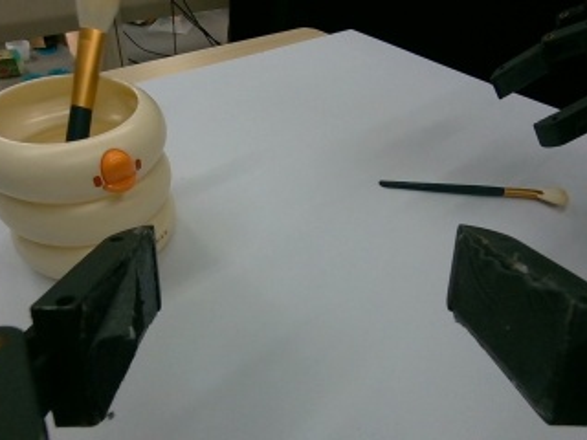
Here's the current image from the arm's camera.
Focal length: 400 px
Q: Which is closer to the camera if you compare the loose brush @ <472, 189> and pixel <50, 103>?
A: Pixel <50, 103>
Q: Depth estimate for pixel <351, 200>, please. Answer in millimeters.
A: 333 millimeters
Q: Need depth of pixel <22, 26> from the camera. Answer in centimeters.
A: 134.1 centimeters
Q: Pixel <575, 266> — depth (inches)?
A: 12.0 inches
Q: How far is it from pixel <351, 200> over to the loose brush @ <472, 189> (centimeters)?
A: 11.1 centimeters
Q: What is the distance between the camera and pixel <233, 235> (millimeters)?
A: 288 millimeters
